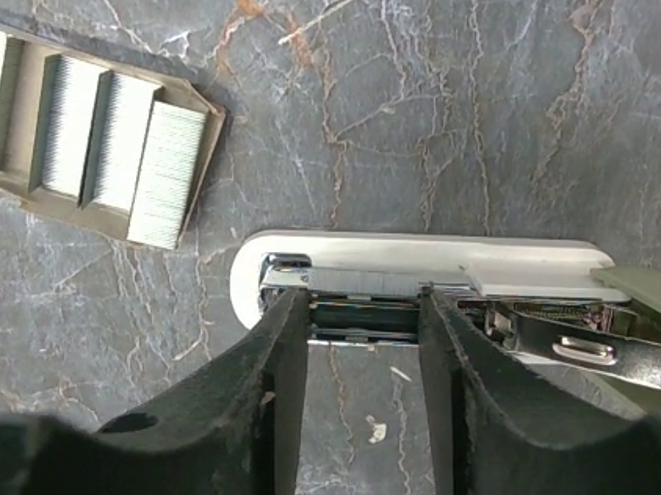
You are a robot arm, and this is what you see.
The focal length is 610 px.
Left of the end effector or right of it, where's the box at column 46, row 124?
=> Left.
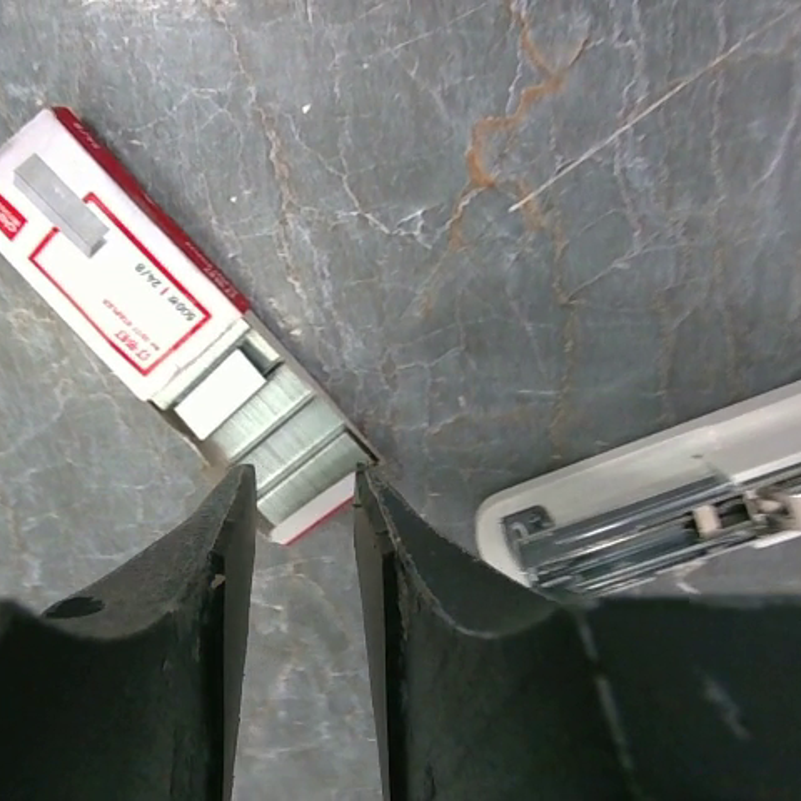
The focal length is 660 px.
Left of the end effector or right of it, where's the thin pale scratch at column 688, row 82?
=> Right.
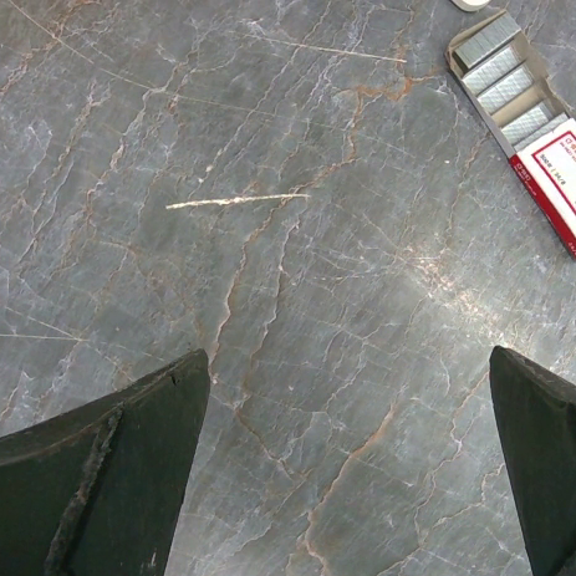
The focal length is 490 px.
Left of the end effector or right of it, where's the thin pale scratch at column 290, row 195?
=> Left.
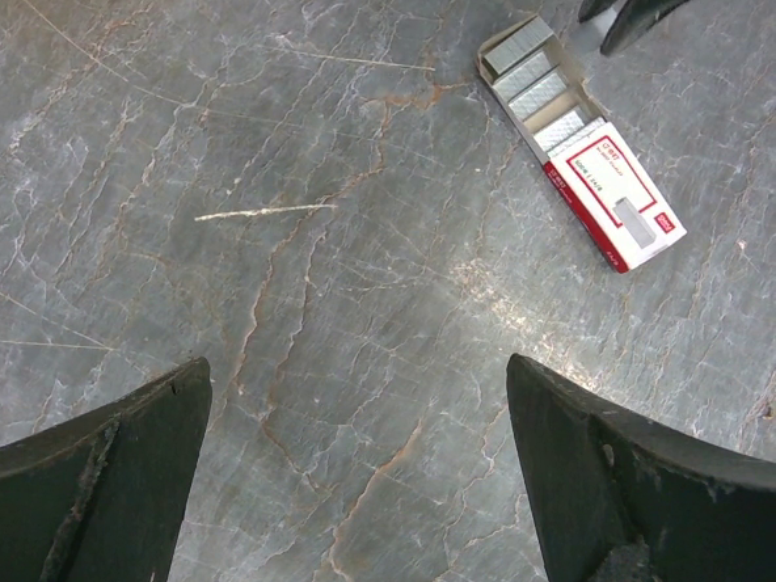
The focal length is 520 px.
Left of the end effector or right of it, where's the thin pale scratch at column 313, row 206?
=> Left.
